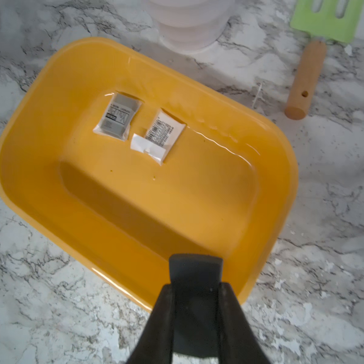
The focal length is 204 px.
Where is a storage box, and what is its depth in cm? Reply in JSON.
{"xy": [30, 175], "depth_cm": 20.1}
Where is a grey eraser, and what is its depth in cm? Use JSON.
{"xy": [195, 271], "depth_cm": 9.1}
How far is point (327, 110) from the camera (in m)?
0.223
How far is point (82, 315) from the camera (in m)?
0.218
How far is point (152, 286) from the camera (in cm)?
17.0
